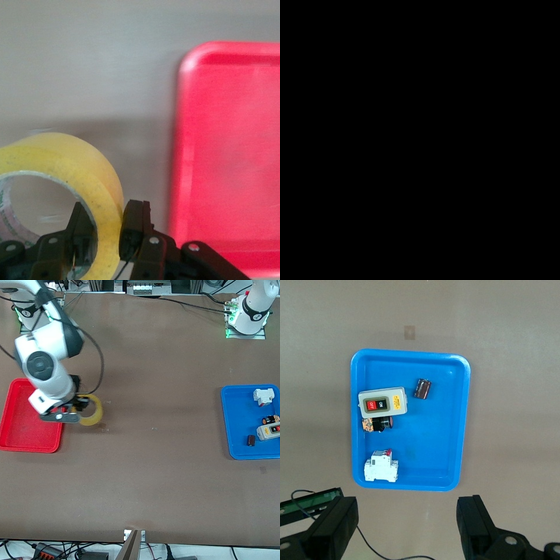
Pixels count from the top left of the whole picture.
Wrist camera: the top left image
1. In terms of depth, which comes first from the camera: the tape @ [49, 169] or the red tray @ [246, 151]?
The closer one is the tape.
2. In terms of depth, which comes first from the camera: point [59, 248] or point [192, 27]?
The closer one is point [59, 248].
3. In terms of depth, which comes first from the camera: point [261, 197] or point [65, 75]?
The closer one is point [65, 75].
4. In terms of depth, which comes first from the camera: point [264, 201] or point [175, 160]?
The closer one is point [175, 160].
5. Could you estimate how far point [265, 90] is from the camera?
It's roughly 317mm from the lens.
